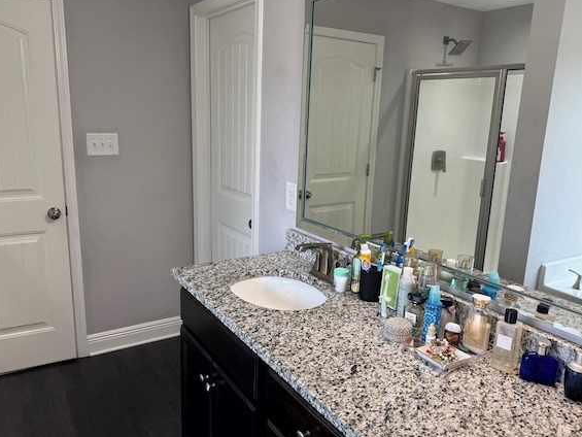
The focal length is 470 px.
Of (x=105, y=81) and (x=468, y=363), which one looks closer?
(x=468, y=363)

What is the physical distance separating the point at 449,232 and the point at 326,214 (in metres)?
0.64

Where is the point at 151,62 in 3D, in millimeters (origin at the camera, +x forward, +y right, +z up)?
(2738, -821, 920)

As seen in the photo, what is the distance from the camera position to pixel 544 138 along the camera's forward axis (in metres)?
1.17

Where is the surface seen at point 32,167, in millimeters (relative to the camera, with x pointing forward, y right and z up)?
(2465, -1390, 274)

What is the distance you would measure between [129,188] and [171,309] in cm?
89

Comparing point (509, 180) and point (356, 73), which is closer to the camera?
point (509, 180)

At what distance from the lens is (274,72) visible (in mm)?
2168

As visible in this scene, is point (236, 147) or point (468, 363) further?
point (236, 147)

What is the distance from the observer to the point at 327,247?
1833 millimetres

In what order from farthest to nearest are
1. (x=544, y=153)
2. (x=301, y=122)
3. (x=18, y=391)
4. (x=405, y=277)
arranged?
(x=18, y=391), (x=301, y=122), (x=405, y=277), (x=544, y=153)

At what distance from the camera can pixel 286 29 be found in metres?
2.05

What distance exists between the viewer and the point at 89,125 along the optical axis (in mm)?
2598

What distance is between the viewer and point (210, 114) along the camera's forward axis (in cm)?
291

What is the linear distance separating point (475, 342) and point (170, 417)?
164 cm

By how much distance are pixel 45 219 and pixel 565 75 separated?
2479mm

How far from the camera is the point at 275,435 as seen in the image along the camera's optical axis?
4.14ft

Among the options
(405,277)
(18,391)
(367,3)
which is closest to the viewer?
(405,277)

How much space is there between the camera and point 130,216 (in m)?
2.84

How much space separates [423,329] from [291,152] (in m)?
1.07

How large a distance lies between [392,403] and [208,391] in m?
0.83

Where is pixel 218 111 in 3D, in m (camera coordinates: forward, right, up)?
(2.83, -0.44, 0.65)

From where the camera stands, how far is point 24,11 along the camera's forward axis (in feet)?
7.61
